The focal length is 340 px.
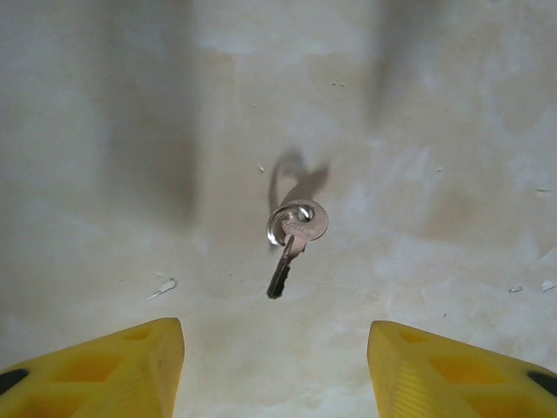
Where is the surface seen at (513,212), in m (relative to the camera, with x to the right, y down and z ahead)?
(0.098, 0.000, 0.138)

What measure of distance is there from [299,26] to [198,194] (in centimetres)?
6.6

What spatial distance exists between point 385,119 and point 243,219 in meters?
0.063

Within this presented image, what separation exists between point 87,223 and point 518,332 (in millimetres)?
168

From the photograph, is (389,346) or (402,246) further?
(402,246)

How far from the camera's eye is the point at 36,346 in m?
0.100

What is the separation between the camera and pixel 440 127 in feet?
0.421

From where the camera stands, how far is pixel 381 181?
12.4cm

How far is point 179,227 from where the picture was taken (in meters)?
0.108

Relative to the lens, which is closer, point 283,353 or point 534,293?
point 283,353

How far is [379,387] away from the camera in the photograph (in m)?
0.087

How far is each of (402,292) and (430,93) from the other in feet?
0.245

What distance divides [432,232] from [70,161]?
0.412 feet

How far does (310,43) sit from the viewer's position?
116 mm

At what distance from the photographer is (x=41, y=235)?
3.91 inches

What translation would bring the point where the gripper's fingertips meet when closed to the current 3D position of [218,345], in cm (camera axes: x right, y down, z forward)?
(-1.9, 0.9, 1.8)

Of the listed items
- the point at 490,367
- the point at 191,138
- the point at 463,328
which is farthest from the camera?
the point at 463,328

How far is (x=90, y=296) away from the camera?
10.3 centimetres

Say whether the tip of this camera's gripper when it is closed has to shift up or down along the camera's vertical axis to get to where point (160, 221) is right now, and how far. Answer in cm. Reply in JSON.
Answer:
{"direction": "up", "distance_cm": 3.1}

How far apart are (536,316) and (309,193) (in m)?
0.113

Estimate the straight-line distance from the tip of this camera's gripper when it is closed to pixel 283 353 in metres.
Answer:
0.028

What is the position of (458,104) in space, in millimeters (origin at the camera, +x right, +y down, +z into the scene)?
(71, -41, 130)

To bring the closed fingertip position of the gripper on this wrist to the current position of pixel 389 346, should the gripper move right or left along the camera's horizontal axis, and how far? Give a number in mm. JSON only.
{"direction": "right", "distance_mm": 26}

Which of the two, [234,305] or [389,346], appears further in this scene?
[234,305]

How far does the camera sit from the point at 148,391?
72 millimetres

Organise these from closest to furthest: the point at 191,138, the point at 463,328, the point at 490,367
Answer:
the point at 490,367
the point at 191,138
the point at 463,328

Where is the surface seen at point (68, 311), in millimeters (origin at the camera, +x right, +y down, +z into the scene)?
(-61, 30, 101)
